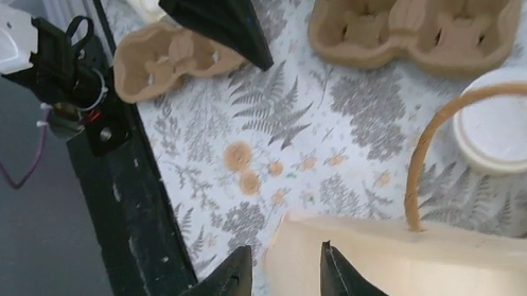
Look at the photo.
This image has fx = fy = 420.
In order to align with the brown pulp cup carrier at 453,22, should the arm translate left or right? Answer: right
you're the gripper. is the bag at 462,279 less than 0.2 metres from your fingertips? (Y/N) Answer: N
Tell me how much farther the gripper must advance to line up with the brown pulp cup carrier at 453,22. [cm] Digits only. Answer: 36.5
